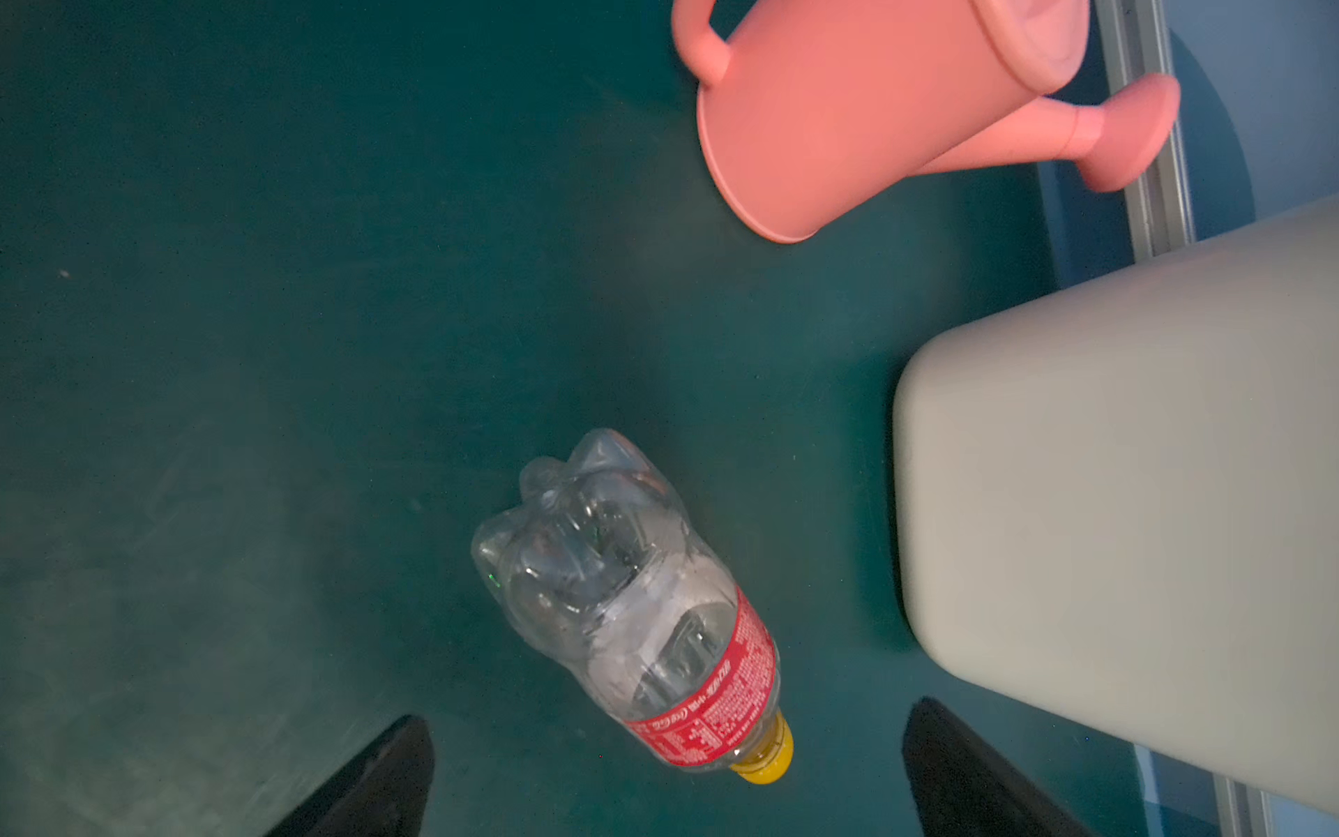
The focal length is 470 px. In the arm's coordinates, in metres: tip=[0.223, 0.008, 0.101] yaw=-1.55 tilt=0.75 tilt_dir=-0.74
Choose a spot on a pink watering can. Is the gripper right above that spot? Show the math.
Pink watering can: at (848, 94)
Where the gripper would land: (519, 626)
Gap right in the image ≈ 0.096 m
Gap up in the image ≈ 0.178 m
Image right, in the arm's axes = (cos(yaw), sin(yaw)) = (cos(-1.55), sin(-1.55)) = (0.021, -1.000)
Image up, in the arm's axes = (-sin(yaw), cos(yaw)) = (1.000, 0.021)
Move = gap right × image right + gap up × image up = 0.096 × (0.021, -1.000) + 0.178 × (1.000, 0.021) = (0.180, -0.092) m
Target = tip + move = (0.223, 0.008) + (0.180, -0.092) = (0.403, -0.084) m
Distance to move = √(0.180² + (-0.092)²) = 0.202 m
Lined up (within 0.02 m)? 0.202 ≥ 0.02, so no
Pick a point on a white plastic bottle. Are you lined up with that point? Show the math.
White plastic bottle: at (662, 664)
Where the gripper would land: (519, 626)
Gap right in the image ≈ 0.022 m
Gap up in the image ≈ 0.000 m
Image right, in the arm's axes = (cos(yaw), sin(yaw)) = (cos(-1.55), sin(-1.55)) = (0.021, -1.000)
Image up, in the arm's axes = (-sin(yaw), cos(yaw)) = (1.000, 0.021)
Move = gap right × image right + gap up × image up = 0.022 × (0.021, -1.000) + 0.000 × (1.000, 0.021) = (0.000, -0.022) m
Target = tip + move = (0.223, 0.008) + (0.000, -0.022) = (0.223, -0.014) m
Distance to move = √(0.000² + (-0.022)²) = 0.022 m
Lined up (within 0.02 m)? 0.022 ≥ 0.02, so no
